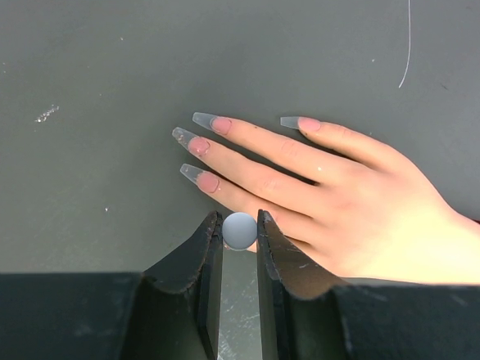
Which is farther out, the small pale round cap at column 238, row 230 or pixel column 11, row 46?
The farther one is pixel column 11, row 46.
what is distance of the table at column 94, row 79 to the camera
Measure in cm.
About 17.4 centimeters from the camera.
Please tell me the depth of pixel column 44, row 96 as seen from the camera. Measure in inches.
Estimated at 6.6 inches.
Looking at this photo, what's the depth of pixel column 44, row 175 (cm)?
16.8 centimeters or so.
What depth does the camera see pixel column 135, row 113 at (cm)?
Depth: 17.9 centimeters.
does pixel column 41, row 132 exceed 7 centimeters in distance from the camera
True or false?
true
